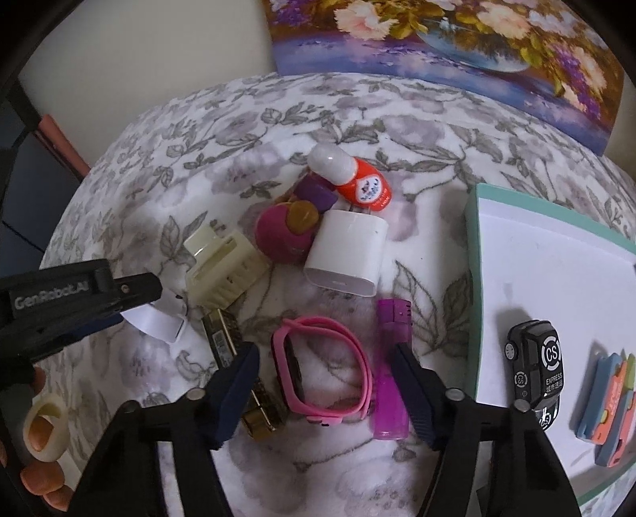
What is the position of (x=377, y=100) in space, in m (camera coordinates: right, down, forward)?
(0.070, -0.192, 0.247)

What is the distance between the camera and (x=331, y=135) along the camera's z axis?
0.214m

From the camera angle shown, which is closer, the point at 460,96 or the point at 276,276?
the point at 276,276

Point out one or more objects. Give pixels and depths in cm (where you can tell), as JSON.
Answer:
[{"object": "cream ring", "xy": [43, 425]}, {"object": "flower painting", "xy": [437, 35]}, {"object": "teal-rimmed white box lid", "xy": [477, 276], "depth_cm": 11.4}, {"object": "pink watch", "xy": [321, 374], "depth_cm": 13.0}, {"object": "red-and-white bottle", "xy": [349, 174], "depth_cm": 12.8}, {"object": "black toy car", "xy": [536, 374]}]

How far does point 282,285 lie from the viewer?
0.525ft

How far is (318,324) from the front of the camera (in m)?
0.132

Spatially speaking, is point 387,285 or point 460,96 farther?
point 460,96

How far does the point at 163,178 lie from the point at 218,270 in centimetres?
21.0

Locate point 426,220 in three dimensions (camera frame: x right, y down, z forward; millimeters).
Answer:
(78, -29, 164)

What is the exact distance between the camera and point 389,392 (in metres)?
0.113

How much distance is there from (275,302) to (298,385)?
0.056 meters

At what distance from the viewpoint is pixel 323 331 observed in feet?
0.423

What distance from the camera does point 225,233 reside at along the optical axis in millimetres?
190

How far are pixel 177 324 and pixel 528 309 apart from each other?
24.1 cm

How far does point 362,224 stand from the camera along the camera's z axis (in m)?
0.140

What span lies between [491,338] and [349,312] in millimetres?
93

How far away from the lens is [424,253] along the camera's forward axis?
0.501ft

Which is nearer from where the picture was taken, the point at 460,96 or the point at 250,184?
the point at 250,184
